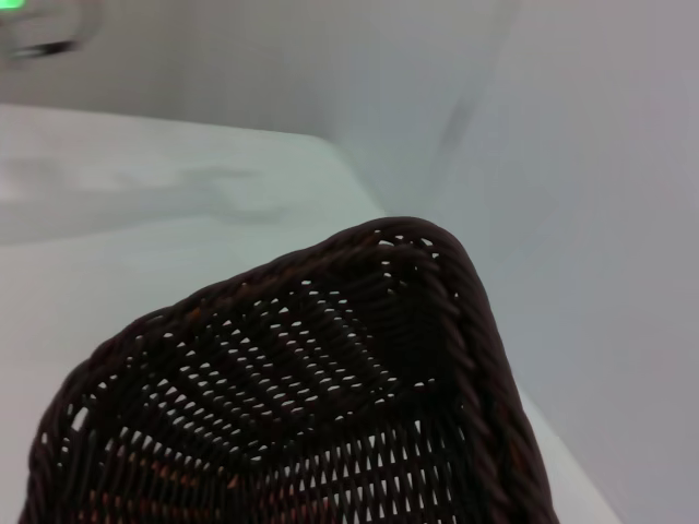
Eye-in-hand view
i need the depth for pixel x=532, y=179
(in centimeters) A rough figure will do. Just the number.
56
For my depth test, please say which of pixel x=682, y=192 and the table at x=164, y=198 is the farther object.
table at x=164, y=198
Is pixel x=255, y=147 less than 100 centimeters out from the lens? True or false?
True.
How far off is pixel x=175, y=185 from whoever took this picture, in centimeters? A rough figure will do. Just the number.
60
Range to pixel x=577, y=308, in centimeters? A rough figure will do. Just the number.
54
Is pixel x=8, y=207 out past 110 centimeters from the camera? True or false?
False.
